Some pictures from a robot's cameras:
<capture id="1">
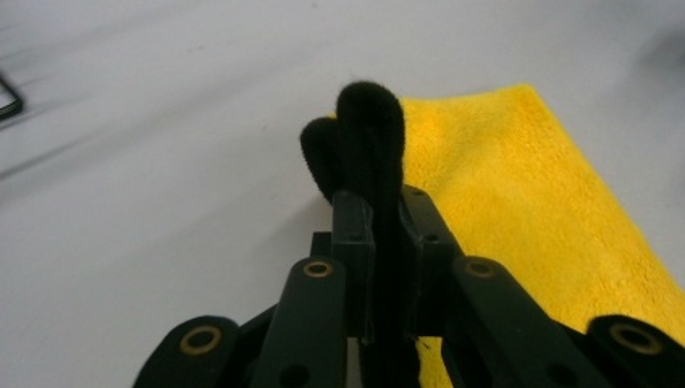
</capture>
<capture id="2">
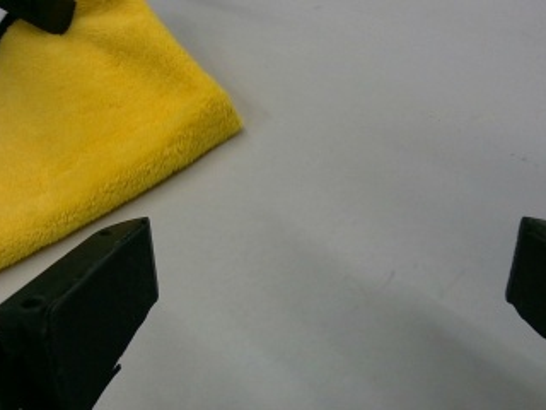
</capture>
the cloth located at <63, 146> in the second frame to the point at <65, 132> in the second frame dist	1 centimeter.
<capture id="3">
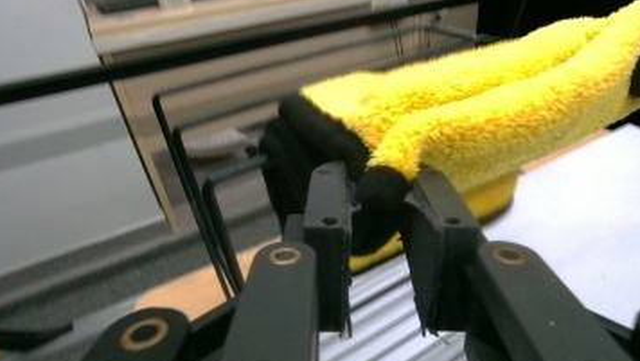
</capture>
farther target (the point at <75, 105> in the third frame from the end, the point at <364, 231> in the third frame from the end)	The point at <75, 105> in the third frame from the end.
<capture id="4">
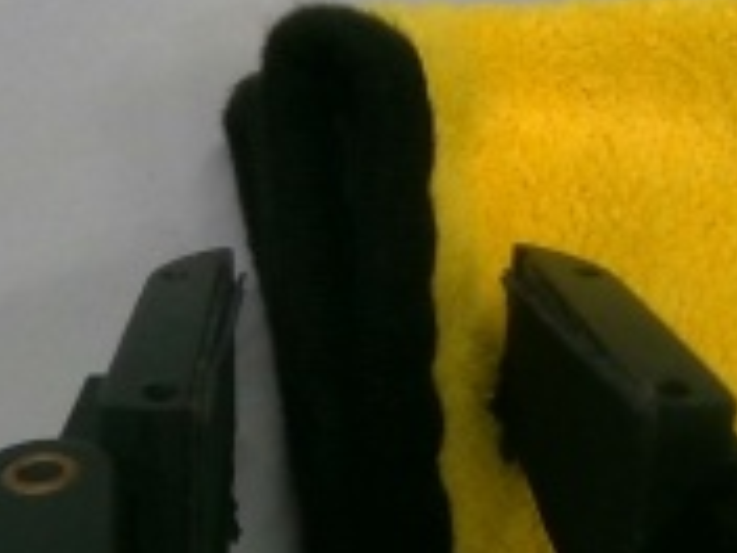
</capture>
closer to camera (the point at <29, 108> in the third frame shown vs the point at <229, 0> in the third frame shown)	The point at <29, 108> in the third frame shown.
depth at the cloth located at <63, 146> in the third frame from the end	21 centimeters.
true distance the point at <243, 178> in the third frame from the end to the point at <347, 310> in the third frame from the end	8 centimeters.
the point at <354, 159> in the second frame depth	18 centimeters.
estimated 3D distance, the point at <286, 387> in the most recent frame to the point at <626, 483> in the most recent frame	4 centimeters.
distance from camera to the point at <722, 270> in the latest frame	12 centimeters.
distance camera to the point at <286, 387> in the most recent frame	10 centimeters.
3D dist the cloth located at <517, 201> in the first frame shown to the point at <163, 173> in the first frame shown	16 centimeters.
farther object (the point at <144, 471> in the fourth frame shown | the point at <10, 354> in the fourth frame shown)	The point at <10, 354> in the fourth frame shown.
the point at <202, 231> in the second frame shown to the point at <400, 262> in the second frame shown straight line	9 centimeters.
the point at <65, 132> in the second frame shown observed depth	21 centimeters.
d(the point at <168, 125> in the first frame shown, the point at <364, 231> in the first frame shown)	12 centimeters.
